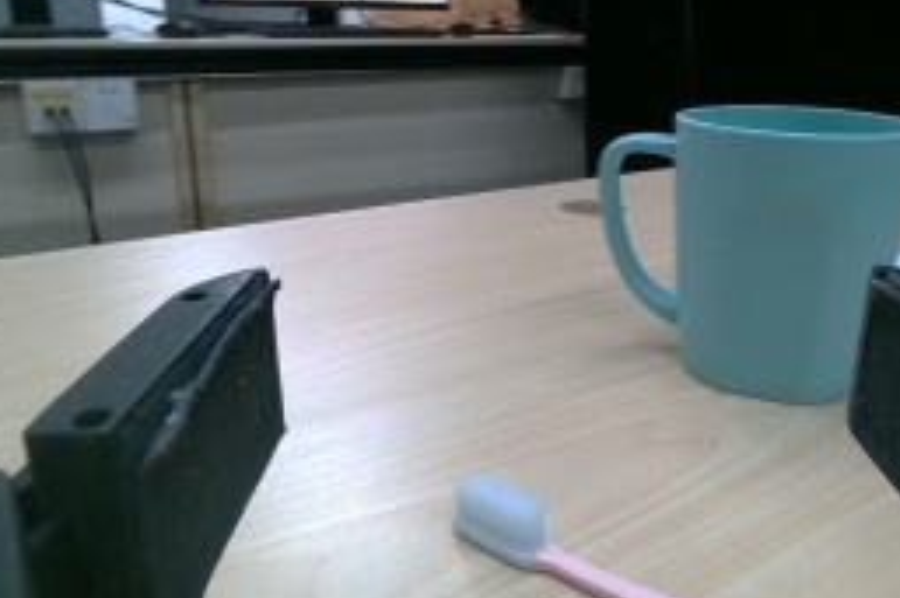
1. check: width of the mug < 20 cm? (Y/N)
Y
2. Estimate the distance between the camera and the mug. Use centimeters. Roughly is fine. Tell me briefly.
It's about 25 cm away.
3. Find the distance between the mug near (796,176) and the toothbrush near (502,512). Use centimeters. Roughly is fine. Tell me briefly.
Roughly 14 cm.
